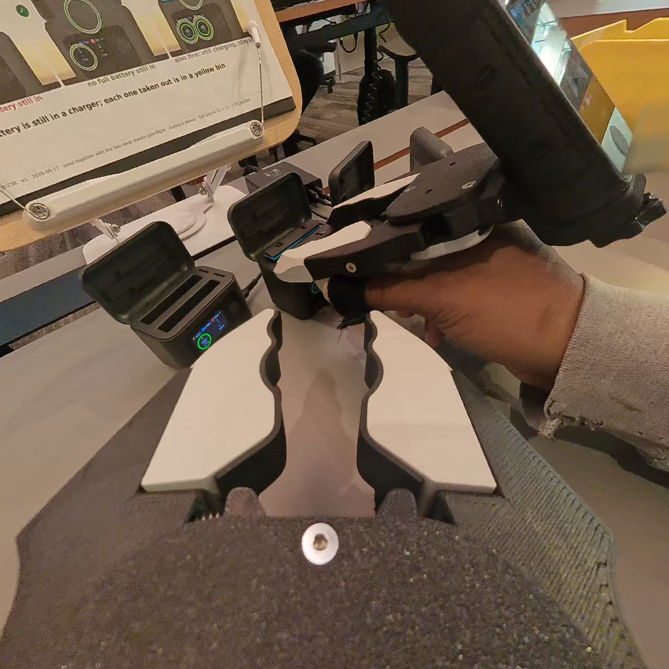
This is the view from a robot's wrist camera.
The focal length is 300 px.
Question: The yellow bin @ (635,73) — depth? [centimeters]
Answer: It's roughly 32.1 centimeters from the lens.

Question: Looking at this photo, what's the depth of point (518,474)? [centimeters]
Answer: Approximately 6.6 centimeters.

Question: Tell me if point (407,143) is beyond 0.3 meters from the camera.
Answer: Yes

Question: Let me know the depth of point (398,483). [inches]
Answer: Looks like 2.7 inches.

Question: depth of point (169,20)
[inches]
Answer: Around 9.8 inches.

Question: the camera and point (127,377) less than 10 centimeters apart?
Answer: No

